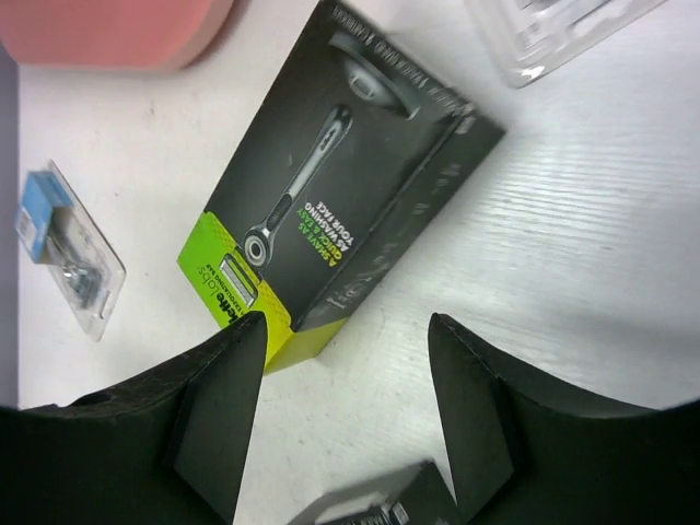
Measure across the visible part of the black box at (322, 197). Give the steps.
Real size ≈ 10.7 cm
Edges: (246, 133), (397, 260)
Apparent size = √((397 − 246)² + (260 − 133)²) = 197 px
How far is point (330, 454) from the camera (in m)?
0.28
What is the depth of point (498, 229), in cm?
21.6
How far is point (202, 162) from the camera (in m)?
0.34
